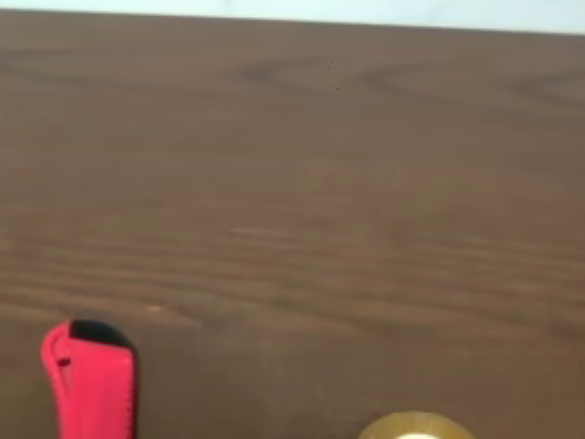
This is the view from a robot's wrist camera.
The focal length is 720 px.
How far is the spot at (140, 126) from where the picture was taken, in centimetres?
approximately 45.9 centimetres
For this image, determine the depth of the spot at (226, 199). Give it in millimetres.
approximately 402 millimetres
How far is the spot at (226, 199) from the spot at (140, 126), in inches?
approximately 3.7 inches
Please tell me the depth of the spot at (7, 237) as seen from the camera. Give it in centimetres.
approximately 37.1 centimetres
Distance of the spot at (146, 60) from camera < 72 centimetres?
yes
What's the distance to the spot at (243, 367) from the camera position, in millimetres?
approximately 309 millimetres
